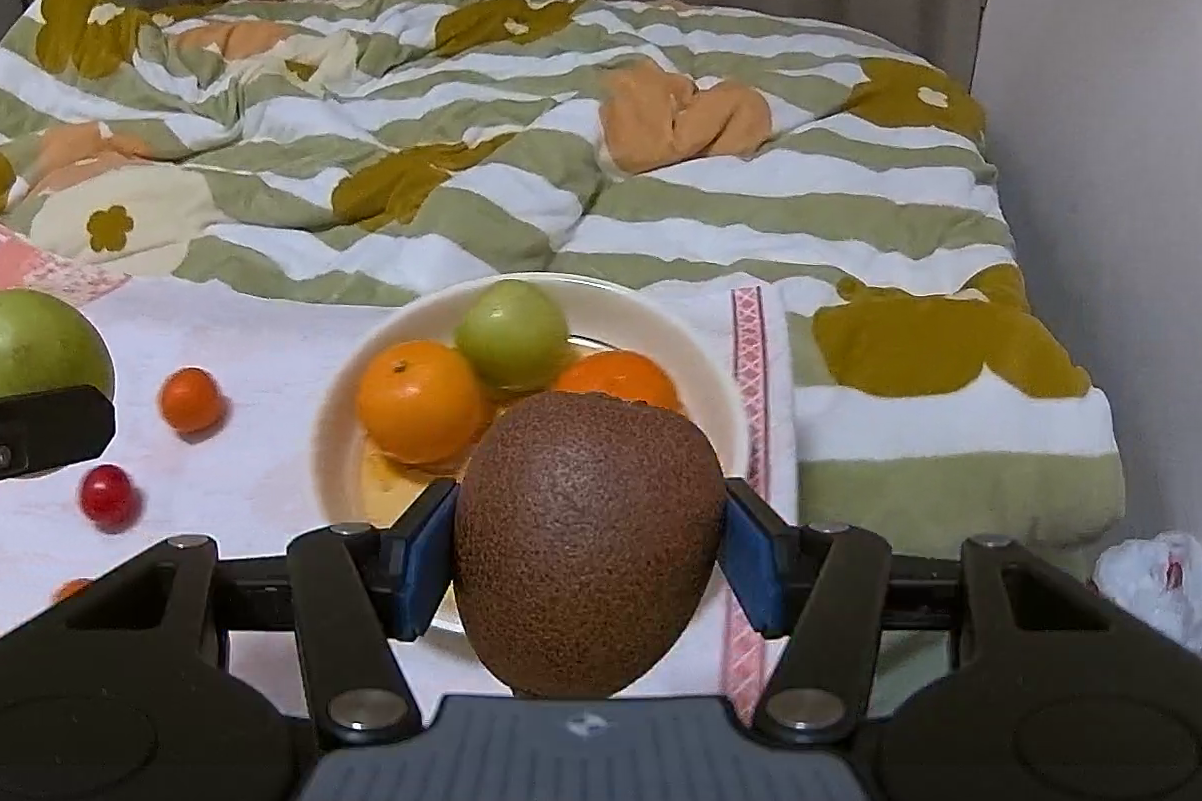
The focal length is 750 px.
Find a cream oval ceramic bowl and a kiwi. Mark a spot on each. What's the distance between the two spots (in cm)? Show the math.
Cream oval ceramic bowl: pixel (603, 312), depth ≈ 39.3 cm
Kiwi: pixel (592, 502), depth ≈ 11.8 cm
Difference in the image plane ≈ 3.3 cm
Depth difference = 39.3 - 11.8 = 27.5 cm
Total distance = √(difference in the image plane² + depth difference²) = √(3.3² + 27.5²) = 27.7 cm
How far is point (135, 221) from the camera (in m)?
0.797
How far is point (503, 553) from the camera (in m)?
0.118
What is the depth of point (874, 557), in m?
0.088
